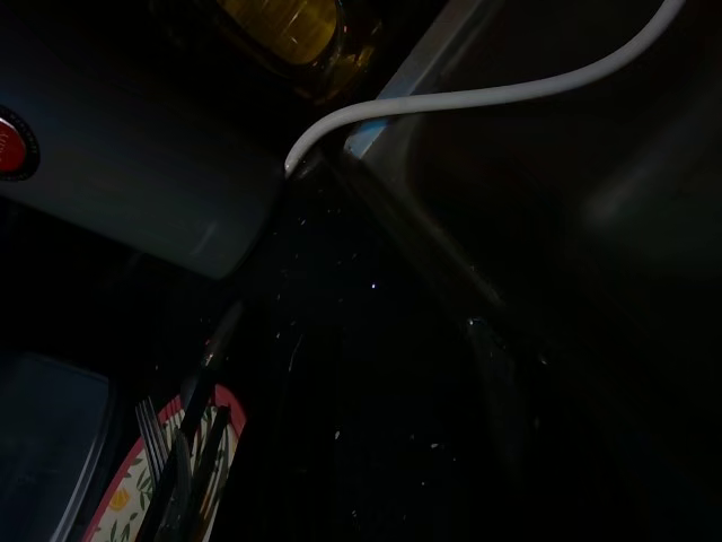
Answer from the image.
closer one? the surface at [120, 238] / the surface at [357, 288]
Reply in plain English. the surface at [357, 288]
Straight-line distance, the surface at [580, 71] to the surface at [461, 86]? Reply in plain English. They're about 0.074 metres apart.
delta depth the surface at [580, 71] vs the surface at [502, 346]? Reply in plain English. Estimated 0.154 metres.
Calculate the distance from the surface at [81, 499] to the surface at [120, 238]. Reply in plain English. 0.202 metres or so.
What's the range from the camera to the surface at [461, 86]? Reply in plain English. I'd estimate 0.314 metres.
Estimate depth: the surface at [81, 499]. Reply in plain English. 0.341 metres, roughly.
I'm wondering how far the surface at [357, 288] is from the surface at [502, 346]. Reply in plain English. It comes to 0.099 metres.
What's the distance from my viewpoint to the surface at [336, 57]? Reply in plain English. Close to 0.344 metres.
